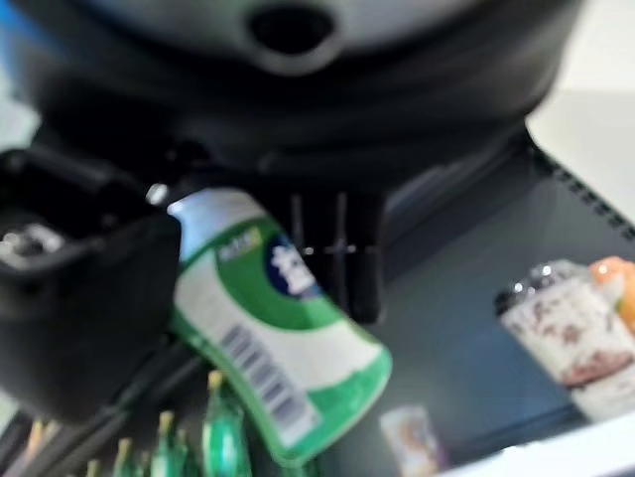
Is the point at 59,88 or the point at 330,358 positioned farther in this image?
the point at 330,358

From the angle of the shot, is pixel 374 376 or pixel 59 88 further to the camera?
pixel 374 376

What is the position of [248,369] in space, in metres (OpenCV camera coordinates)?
(-0.016, 0.029, 0.072)

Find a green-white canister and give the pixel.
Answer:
(273, 328)

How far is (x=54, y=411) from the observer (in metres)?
0.060

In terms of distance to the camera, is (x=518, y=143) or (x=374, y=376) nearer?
(x=374, y=376)

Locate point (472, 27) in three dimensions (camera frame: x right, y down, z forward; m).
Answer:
(0.023, -0.033, 0.045)

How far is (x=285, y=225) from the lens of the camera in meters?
0.098

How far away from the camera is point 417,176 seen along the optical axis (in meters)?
0.078

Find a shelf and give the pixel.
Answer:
[476,349]

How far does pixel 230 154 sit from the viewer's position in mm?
65

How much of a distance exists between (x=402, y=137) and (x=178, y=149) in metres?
0.048

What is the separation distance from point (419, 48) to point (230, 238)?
0.057 metres

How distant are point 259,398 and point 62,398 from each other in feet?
0.129

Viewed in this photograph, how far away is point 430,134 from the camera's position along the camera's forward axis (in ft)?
0.201

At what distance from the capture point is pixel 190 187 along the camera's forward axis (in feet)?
0.254

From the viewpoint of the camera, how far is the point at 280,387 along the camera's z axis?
0.071 metres

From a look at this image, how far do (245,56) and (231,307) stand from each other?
5.4cm

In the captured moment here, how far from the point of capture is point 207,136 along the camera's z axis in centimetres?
6.0
